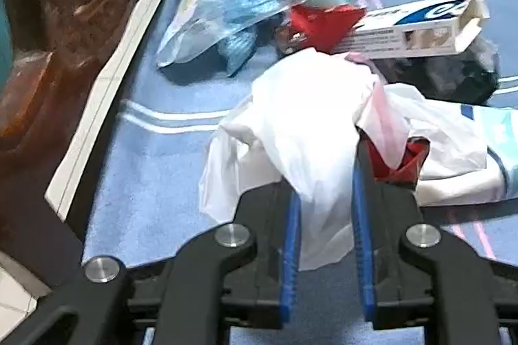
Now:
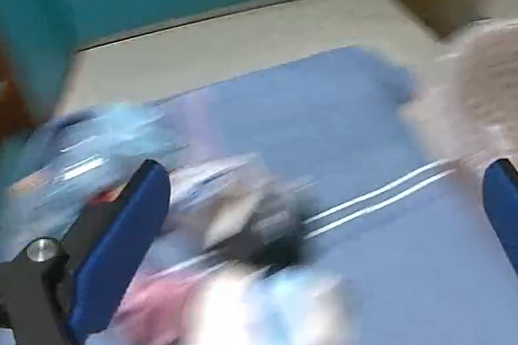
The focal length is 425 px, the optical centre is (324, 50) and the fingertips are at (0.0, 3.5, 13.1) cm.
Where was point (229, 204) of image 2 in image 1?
[465, 21]
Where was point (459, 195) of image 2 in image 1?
out of view
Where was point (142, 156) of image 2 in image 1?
out of view
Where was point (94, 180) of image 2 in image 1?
out of view
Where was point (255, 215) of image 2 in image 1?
[473, 45]
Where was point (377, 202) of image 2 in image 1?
out of view
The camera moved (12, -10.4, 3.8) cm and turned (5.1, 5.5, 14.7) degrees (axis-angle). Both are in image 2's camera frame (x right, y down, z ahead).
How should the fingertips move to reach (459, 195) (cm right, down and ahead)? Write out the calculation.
Same point in image 1: out of view, so can't triangulate
Estimated depth ≈ 30.6 cm
Right of the camera ≈ 10.5 cm
Down from the camera ≈ 11.3 cm
From the fingertips = (right, down, depth) - fingertips = (10.5, 11.3, 30.6) - (0.0, 3.5, 13.1) = (10.5, 7.8, 17.5) cm
Between the fingers? no
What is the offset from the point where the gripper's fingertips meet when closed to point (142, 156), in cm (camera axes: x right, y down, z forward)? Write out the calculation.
Same point in image 1: out of view, so can't triangulate
Estimated depth ≈ 32.9 cm
Right of the camera ≈ -15.4 cm
Down from the camera ≈ 9.0 cm
From the fingertips = (right, down, depth) - fingertips = (-15.4, 9.0, 32.9) - (0.0, 3.5, 13.1) = (-15.4, 5.5, 19.8) cm
Between the fingers? no
